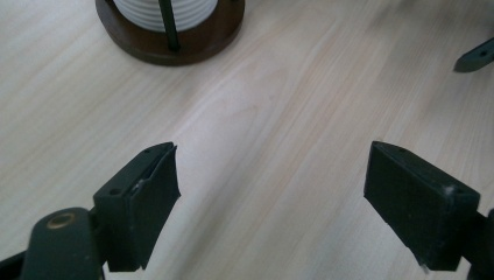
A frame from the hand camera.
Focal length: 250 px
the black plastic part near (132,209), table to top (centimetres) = 8.0
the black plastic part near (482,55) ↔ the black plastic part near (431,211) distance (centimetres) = 13.7
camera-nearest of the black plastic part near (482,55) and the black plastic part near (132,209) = black plastic part near (132,209)
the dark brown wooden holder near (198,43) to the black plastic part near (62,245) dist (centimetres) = 14.7
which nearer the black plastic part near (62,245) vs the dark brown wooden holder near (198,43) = black plastic part
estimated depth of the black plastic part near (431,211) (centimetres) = 8.0
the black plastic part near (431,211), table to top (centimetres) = 9.4
